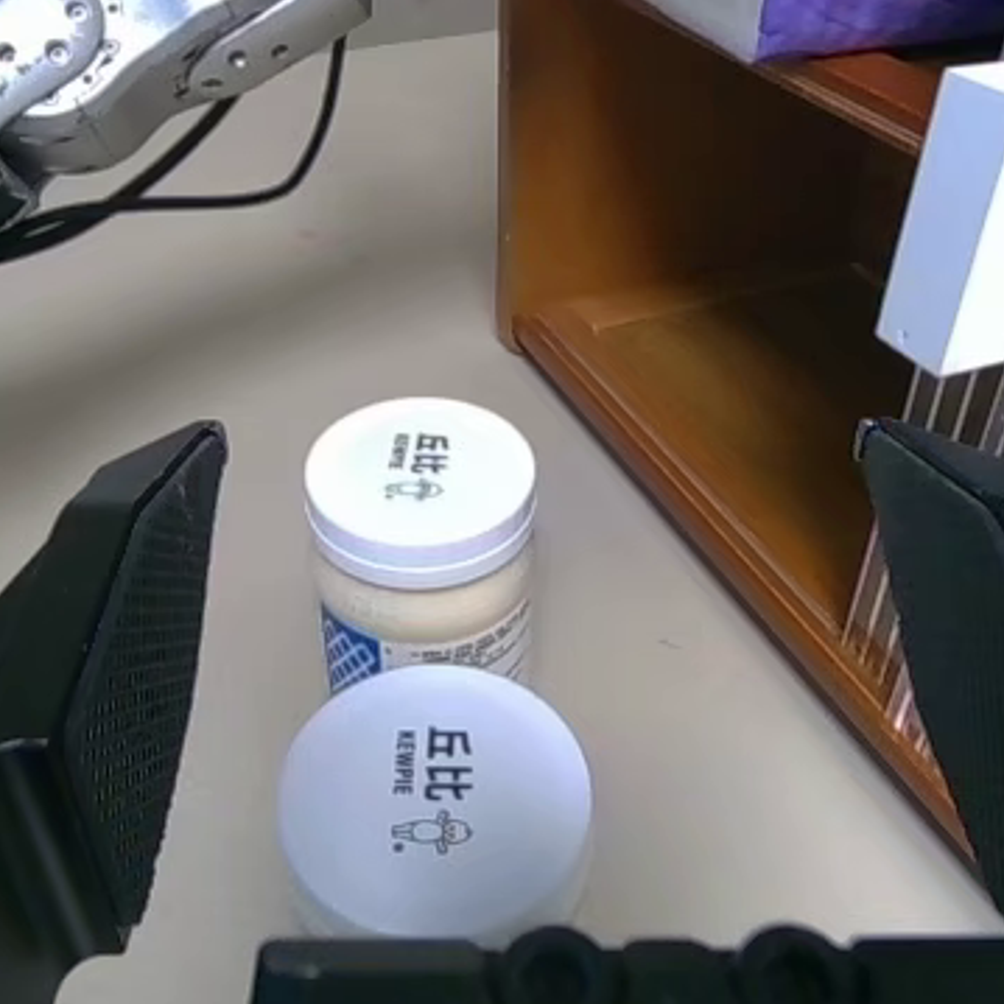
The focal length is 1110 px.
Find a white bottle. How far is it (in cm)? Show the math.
Position in the image: (420, 482)
Edges: (316, 550), (531, 534)
Size in pixels = sqrt((531 - 316)**2 + (550 - 534)**2) = 216 px
True size ~ 4.8 cm
Depth = focal length * true size / size in pixels = 1110 * 4.8 / 216 = 24.7 cm
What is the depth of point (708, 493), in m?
0.345
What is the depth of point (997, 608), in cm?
8.3
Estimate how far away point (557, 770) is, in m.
0.188
